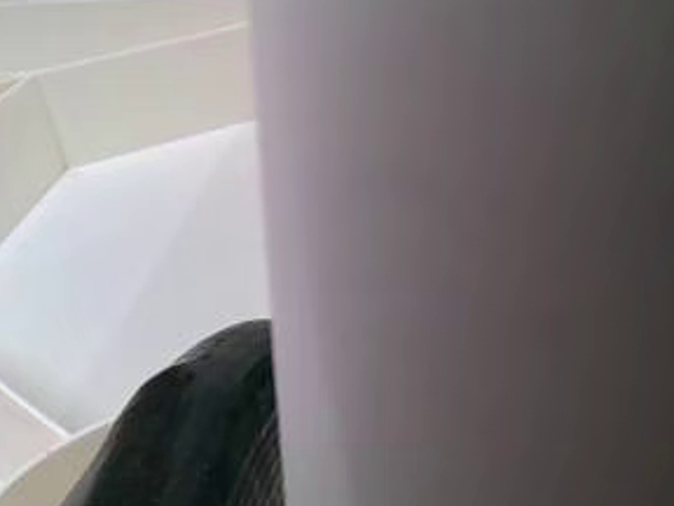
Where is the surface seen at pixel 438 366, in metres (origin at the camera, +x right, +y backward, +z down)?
(0.006, -0.057, 0.007)

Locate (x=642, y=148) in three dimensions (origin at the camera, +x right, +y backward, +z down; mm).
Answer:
(16, -47, -5)

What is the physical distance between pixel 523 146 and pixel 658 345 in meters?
0.013

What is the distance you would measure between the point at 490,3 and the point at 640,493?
0.029 metres

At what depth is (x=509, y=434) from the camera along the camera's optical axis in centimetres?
5.6

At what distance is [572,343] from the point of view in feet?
0.171

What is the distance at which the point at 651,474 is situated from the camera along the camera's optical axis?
0.053 meters

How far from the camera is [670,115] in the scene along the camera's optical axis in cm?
4.6

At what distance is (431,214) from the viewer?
54 millimetres

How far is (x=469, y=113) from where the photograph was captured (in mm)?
51

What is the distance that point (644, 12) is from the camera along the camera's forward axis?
45 mm

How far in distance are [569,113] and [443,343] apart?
1.6 centimetres

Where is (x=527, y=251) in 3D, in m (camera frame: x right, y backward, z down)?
(0.011, -0.052, 0.000)

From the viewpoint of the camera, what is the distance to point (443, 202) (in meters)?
0.053

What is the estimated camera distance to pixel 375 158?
0.055m
